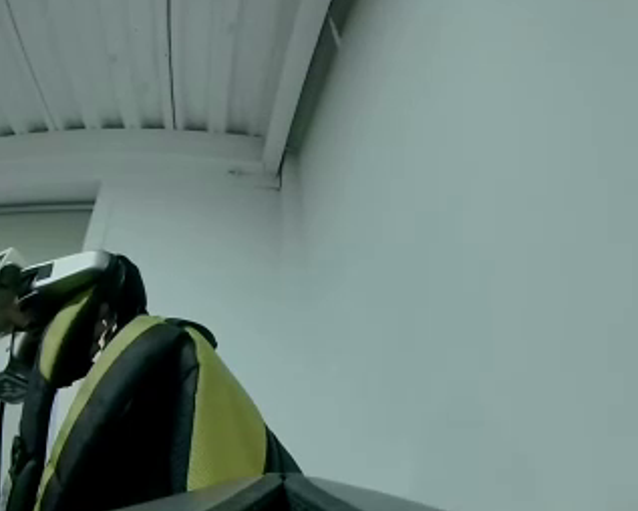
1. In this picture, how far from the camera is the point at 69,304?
226 mm
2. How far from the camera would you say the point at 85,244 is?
1159 mm
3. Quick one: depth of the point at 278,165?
1565 mm
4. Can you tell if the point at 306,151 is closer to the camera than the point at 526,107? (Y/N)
N
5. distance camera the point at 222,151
1508 mm
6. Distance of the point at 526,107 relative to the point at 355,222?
529 mm
